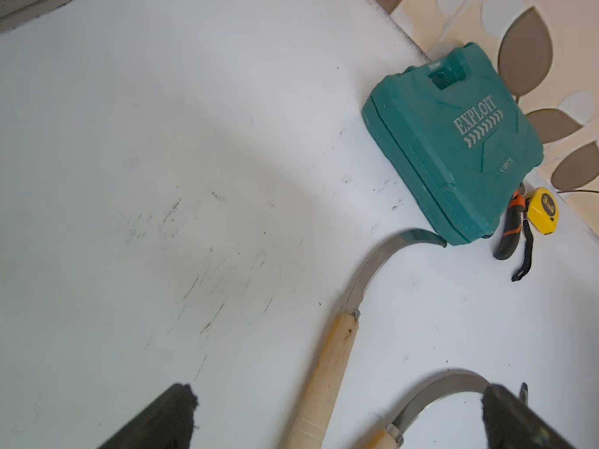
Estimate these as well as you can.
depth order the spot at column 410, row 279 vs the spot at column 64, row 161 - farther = The spot at column 410, row 279
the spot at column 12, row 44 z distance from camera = 23.4 centimeters
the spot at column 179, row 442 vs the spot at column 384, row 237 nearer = The spot at column 179, row 442
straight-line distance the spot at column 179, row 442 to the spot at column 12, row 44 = 27.7 centimeters
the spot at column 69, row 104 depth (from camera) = 23.3 centimeters
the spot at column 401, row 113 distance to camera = 29.6 centimeters
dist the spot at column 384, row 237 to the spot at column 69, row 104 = 27.3 centimeters
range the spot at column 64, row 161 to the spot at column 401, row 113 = 28.0 centimeters
